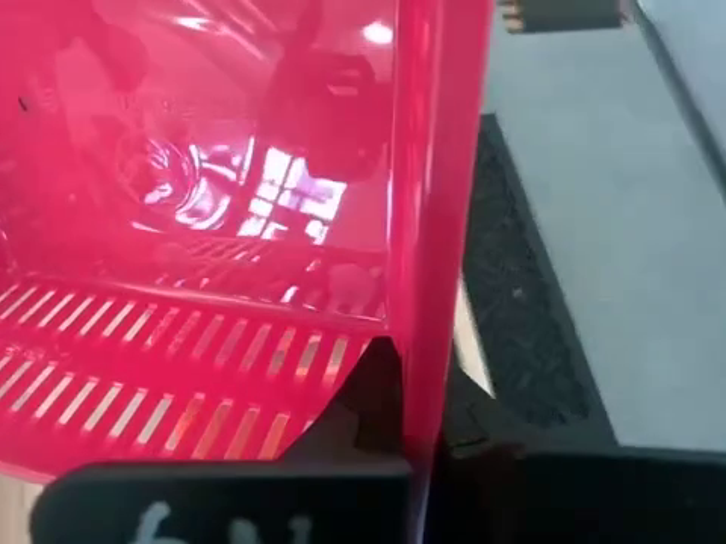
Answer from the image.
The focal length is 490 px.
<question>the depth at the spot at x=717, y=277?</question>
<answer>approximately 1.52 m</answer>
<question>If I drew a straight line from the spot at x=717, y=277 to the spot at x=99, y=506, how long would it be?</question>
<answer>approximately 1.85 m</answer>
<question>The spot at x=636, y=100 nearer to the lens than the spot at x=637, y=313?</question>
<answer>no</answer>
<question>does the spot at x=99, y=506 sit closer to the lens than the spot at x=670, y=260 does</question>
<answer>yes</answer>
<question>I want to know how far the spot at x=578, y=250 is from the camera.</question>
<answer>approximately 1.49 m</answer>
